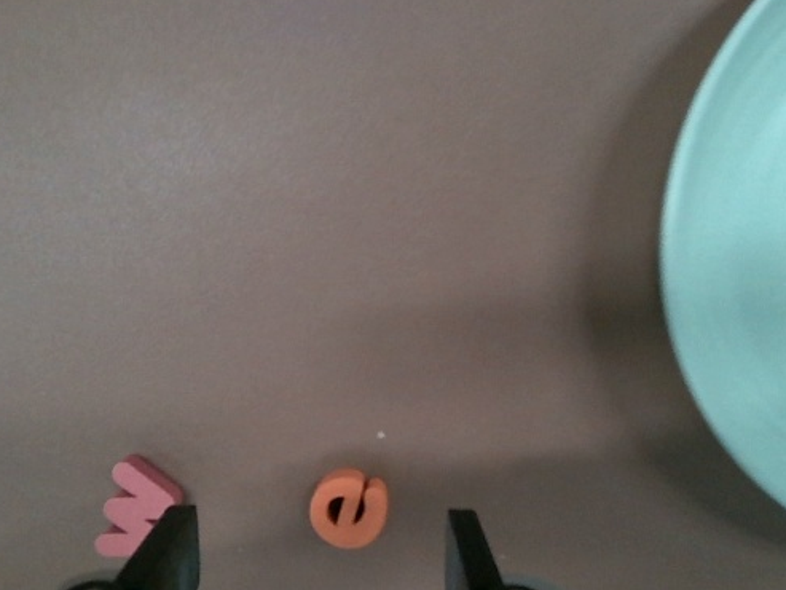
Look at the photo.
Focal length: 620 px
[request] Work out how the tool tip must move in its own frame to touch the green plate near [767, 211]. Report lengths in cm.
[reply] The move is 13.2cm to the right, 8.8cm up and 3.0cm forward.
